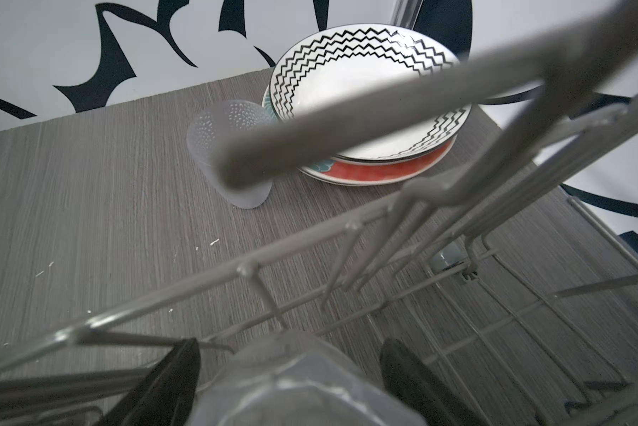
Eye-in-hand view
(1) The red-and-teal plate seen at [372, 171] — how much sideways and how much up or down to line up, in centimetres? Return JSON. Use signs: + is right and down.
Solution: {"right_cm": 6, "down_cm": -3}
(2) How far past the fingertips, in the pointing direction, is the red-and-teal plate seen at [372, 171], in centimetres? Return JSON.
Solution: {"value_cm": 13}
